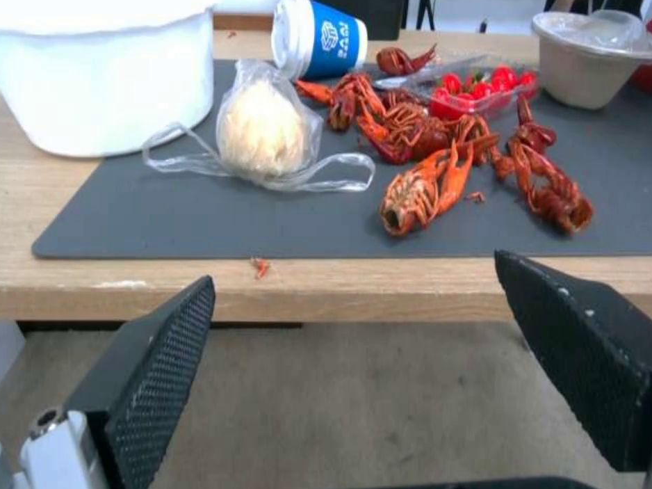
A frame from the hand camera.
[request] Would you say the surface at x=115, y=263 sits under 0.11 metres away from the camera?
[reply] No
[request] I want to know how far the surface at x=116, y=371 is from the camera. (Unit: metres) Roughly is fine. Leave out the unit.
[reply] 0.08
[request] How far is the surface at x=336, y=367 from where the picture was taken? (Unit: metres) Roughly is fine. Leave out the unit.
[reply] 1.10
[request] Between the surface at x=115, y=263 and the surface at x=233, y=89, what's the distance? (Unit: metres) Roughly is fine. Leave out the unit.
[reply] 0.14
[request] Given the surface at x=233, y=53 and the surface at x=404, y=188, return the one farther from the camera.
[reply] surface at x=233, y=53
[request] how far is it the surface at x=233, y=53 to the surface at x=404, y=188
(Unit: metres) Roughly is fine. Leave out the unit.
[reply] 0.45
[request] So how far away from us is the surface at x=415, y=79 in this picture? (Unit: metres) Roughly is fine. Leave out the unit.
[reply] 0.45
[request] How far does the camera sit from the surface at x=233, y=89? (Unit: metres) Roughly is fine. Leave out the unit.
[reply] 0.29
